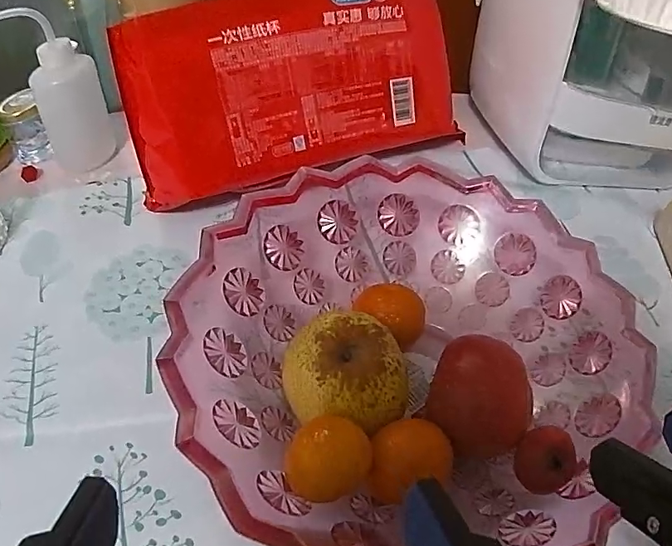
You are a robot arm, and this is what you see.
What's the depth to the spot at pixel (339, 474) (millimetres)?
211 millimetres
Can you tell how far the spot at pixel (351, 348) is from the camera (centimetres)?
25.2 centimetres
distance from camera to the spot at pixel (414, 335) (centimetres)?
30.7 centimetres
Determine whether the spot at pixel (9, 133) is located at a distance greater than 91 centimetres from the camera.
nope
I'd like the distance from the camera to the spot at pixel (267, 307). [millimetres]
304 millimetres
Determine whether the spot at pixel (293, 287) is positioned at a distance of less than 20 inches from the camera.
yep
